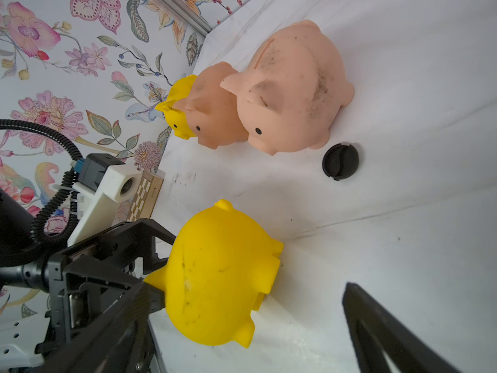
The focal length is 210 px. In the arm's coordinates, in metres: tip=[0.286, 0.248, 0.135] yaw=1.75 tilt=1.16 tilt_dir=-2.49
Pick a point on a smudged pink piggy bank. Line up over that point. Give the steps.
Smudged pink piggy bank: at (291, 89)
Spot straight below the gripper: (355, 299)
Gap right in the image ≈ 0.016 m, after correcting for the viewing angle (in raw pixels, the point is left of the landing spot)
Gap up in the image ≈ 0.144 m
Image right, in the arm's axes = (cos(yaw), sin(yaw)) = (cos(1.75), sin(1.75)) = (-0.178, 0.984)
Image up, in the arm's axes = (-sin(yaw), cos(yaw)) = (-0.984, -0.178)
Move = gap right × image right + gap up × image up = 0.016 × (-0.178, 0.984) + 0.144 × (-0.984, -0.178) = (-0.145, -0.010) m
Target = tip + move = (0.286, 0.248) + (-0.145, -0.010) = (0.141, 0.238) m
Length of the move = √((-0.145)² + (-0.010)²) = 0.145 m
Lined up before moving (within 0.02 m)? 0.145 ≥ 0.02, so no
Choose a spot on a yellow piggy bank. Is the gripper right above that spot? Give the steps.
Yellow piggy bank: at (217, 276)
Spot straight below the gripper: (355, 299)
Gap right in the image ≈ -0.058 m
Gap up in the image ≈ 0.012 m
Image right, in the arm's axes = (cos(yaw), sin(yaw)) = (cos(1.75), sin(1.75)) = (-0.178, 0.984)
Image up, in the arm's axes = (-sin(yaw), cos(yaw)) = (-0.984, -0.178)
Move = gap right × image right + gap up × image up = -0.058 × (-0.178, 0.984) + 0.012 × (-0.984, -0.178) = (-0.001, -0.059) m
Target = tip + move = (0.286, 0.248) + (-0.001, -0.059) = (0.285, 0.189) m
Length of the move = √((-0.001)² + (-0.059)²) = 0.059 m
Lined up (within 0.02 m)? 0.059 ≥ 0.02, so no
